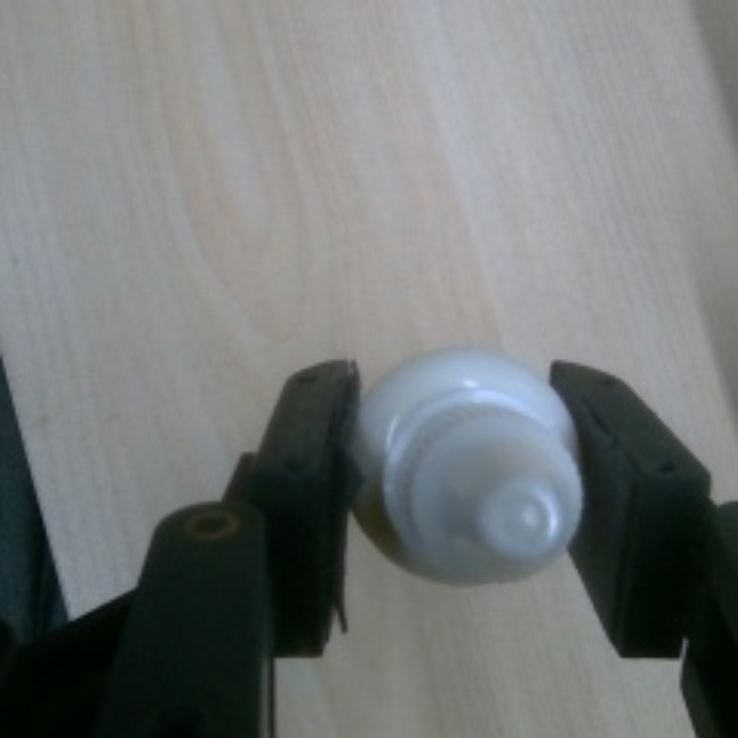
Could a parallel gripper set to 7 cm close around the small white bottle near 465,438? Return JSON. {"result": true}
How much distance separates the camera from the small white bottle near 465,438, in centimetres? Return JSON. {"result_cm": 7.8}
